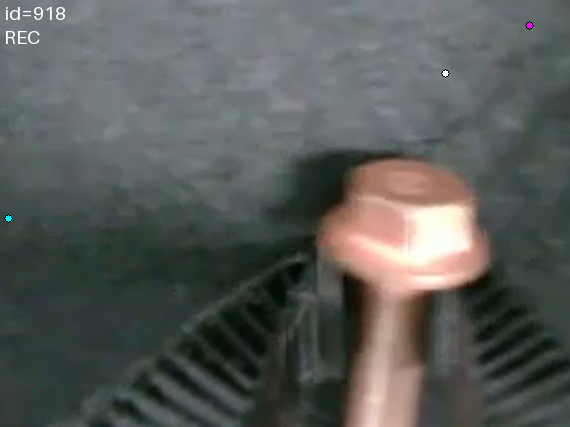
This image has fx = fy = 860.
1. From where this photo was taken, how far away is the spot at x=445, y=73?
0.101m
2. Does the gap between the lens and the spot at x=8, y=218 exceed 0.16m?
no
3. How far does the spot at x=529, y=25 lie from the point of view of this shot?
0.097m
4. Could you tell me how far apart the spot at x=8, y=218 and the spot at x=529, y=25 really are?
0.068m
